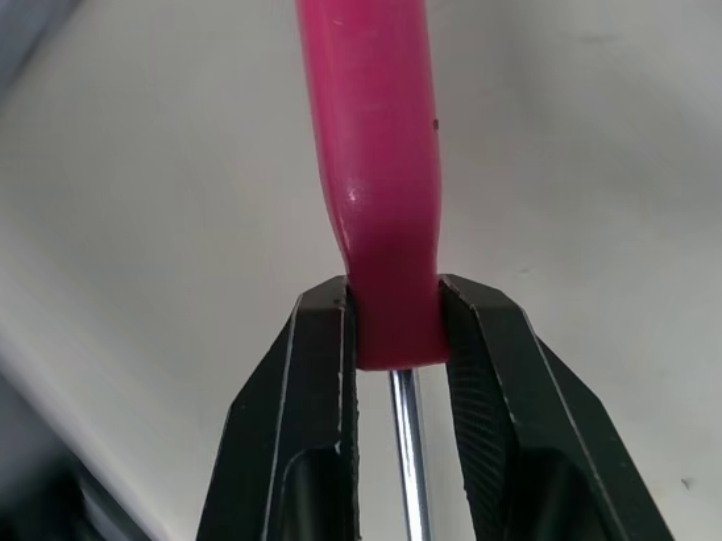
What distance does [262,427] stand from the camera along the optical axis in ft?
0.200

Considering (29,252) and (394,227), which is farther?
(29,252)

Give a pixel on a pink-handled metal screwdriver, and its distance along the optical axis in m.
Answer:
(370, 144), 0.081 m

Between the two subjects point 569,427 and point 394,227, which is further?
point 394,227

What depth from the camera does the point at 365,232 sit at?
8.4cm

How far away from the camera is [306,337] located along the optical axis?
2.87 inches

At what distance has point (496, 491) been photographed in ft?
0.211

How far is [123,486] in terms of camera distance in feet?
0.493

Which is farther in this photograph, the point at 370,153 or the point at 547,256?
the point at 547,256

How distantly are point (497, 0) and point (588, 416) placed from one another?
3.73 inches

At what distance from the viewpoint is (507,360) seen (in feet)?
0.223

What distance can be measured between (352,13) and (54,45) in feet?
0.320

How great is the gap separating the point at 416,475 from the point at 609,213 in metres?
0.072

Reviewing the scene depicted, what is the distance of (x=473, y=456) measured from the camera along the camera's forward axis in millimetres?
74

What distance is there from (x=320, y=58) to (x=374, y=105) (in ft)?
0.038

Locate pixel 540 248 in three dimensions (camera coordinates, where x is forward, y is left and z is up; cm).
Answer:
(12.0, -4.1, 0.5)

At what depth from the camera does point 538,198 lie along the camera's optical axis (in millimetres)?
119

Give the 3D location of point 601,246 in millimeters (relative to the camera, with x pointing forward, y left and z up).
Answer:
(119, -55, 6)
